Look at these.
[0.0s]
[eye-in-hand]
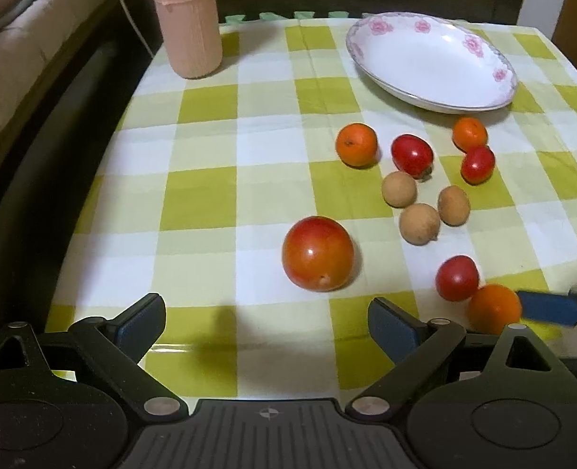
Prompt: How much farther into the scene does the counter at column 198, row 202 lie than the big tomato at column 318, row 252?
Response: 61 mm

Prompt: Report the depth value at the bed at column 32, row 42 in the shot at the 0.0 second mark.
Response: 196 mm

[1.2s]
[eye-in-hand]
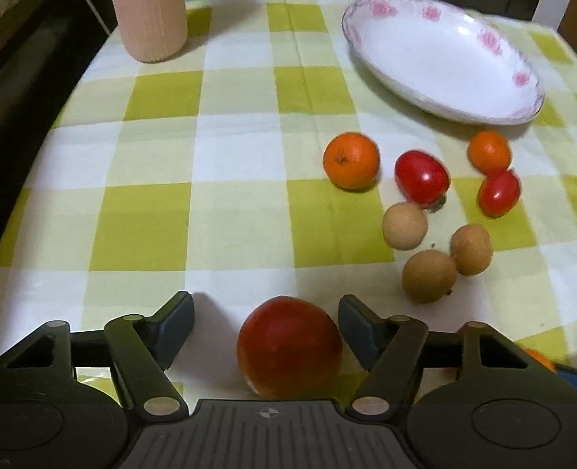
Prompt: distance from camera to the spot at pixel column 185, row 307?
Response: 134 mm

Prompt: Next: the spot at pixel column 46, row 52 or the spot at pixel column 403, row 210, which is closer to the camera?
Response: the spot at pixel column 403, row 210

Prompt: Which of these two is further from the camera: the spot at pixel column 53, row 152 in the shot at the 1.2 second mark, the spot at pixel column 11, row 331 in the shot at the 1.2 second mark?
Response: the spot at pixel column 53, row 152 in the shot at the 1.2 second mark

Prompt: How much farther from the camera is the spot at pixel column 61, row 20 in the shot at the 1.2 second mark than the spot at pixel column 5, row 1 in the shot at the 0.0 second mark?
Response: 81 mm

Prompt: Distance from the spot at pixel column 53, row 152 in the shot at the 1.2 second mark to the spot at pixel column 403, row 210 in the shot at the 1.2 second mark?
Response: 233 mm

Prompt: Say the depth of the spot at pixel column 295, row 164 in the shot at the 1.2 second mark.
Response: 215 mm

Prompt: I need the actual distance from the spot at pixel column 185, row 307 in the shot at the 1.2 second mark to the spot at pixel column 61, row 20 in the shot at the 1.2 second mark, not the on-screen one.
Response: 322 mm

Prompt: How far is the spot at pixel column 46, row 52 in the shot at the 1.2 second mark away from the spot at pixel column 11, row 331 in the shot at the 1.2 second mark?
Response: 241 mm

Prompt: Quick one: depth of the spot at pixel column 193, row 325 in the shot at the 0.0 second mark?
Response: 205 mm

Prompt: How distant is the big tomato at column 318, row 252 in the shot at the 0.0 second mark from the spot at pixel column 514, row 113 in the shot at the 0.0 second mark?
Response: 286 mm

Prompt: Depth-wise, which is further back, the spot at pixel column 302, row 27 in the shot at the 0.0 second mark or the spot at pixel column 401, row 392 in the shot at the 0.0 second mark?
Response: the spot at pixel column 302, row 27 in the shot at the 0.0 second mark

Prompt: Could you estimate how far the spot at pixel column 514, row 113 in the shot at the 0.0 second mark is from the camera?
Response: 304 mm

